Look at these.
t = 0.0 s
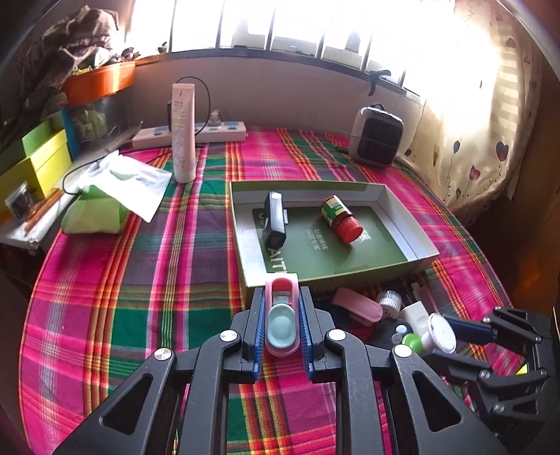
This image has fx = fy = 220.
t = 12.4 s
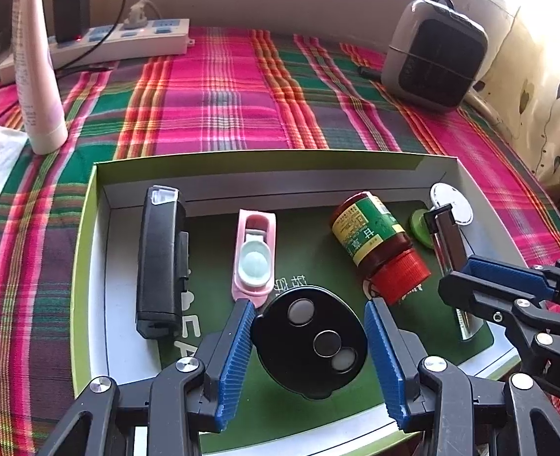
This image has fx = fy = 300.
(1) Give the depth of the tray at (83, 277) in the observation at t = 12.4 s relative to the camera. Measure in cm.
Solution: 10.3 centimeters
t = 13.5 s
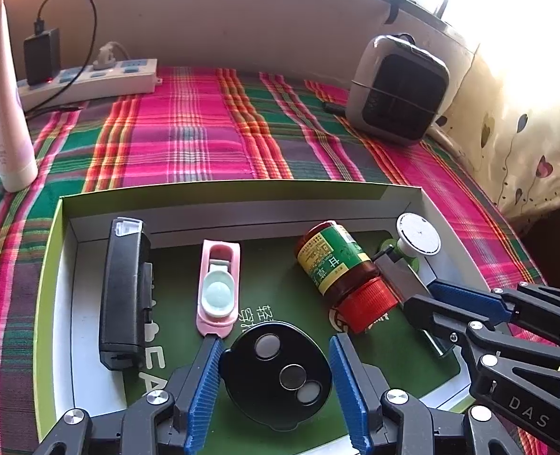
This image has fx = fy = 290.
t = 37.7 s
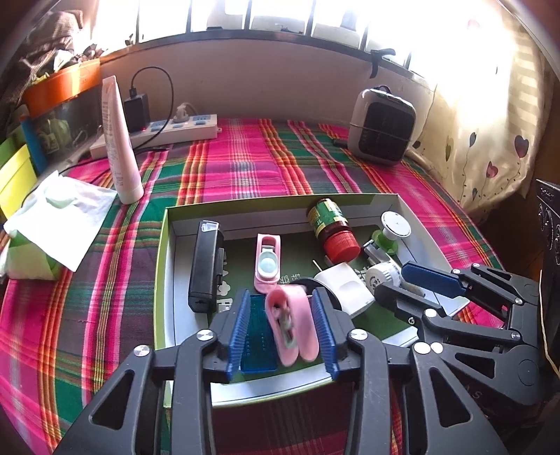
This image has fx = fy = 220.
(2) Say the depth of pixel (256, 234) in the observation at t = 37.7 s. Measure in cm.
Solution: 19.6 centimeters
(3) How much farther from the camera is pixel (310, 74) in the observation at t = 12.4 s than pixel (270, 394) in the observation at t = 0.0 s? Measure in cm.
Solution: 18.1 centimeters
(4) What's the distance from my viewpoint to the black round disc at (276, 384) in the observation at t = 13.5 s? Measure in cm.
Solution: 10.1 centimeters
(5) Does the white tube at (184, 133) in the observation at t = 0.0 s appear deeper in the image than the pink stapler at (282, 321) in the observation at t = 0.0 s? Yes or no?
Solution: yes
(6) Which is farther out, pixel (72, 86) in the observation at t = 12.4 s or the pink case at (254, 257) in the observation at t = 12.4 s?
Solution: pixel (72, 86) in the observation at t = 12.4 s
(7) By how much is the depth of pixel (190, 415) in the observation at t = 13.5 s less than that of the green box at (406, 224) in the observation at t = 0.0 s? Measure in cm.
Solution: 20.9 centimeters
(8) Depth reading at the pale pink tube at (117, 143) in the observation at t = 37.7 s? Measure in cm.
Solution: 15.1 centimeters
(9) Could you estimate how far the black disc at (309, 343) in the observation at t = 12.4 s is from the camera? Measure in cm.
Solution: 10.8 centimeters
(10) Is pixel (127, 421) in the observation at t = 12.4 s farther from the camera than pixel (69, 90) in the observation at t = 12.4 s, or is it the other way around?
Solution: pixel (69, 90) in the observation at t = 12.4 s
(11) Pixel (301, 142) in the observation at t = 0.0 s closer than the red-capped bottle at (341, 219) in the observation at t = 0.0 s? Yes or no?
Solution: no
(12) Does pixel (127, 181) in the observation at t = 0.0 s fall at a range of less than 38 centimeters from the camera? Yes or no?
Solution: yes
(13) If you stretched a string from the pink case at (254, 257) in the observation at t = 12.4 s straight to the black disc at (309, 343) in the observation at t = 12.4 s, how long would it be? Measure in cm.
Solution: 4.4 centimeters
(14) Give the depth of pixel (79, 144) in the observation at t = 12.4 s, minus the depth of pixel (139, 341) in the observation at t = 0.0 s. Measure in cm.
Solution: 4.3 centimeters
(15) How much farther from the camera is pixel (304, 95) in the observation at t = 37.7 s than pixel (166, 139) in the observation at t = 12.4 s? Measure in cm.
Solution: 23.2 centimeters
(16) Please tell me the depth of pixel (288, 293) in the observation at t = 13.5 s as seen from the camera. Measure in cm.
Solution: 15.3 centimeters
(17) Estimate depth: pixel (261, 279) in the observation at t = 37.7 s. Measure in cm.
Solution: 14.3 centimeters
